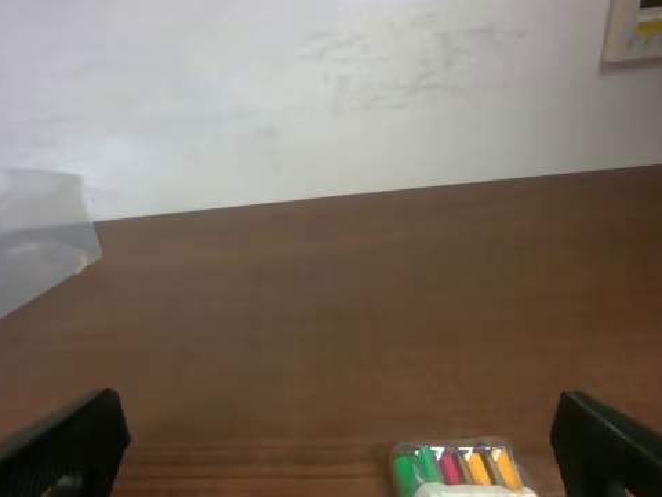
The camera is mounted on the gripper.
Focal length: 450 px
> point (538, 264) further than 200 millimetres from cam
Yes
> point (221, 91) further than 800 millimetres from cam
No
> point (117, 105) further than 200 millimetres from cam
Yes
